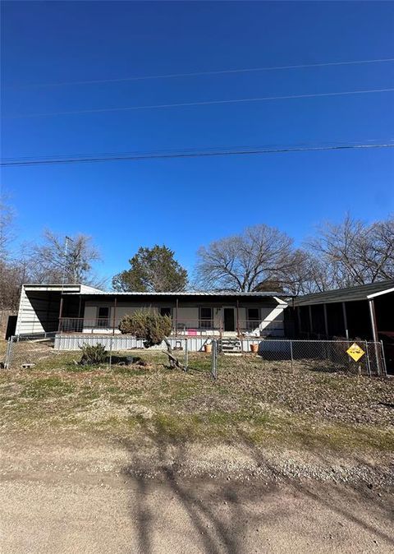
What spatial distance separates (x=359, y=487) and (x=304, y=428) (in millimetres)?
1767

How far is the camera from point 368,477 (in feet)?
12.1

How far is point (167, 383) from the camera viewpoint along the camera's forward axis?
8516 millimetres

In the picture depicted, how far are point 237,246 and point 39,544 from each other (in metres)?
36.2

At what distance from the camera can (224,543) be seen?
2.52 metres

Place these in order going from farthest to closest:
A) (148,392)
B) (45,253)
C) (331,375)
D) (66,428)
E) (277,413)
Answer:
(45,253) → (331,375) → (148,392) → (277,413) → (66,428)

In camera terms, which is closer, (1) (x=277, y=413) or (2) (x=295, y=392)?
(1) (x=277, y=413)

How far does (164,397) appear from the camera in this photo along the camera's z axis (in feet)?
23.3

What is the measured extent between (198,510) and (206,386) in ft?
17.4

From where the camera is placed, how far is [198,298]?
20969 millimetres

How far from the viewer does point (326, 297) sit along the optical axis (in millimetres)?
16594

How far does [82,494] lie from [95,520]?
53 cm

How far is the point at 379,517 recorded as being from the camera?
115 inches

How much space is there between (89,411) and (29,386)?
3.02 metres

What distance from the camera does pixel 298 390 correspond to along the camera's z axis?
7836mm

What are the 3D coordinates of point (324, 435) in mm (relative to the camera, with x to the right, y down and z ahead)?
(2194, 2717, 4977)

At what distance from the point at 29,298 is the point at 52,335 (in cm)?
442

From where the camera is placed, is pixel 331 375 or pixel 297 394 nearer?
pixel 297 394

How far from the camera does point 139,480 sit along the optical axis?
351 centimetres

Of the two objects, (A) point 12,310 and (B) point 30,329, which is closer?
(B) point 30,329

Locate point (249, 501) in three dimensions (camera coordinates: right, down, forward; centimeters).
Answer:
(56, 243, 313)

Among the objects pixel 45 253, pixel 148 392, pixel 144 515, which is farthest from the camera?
pixel 45 253

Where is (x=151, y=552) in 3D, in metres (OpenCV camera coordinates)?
(-0.38, 2.29, 2.40)
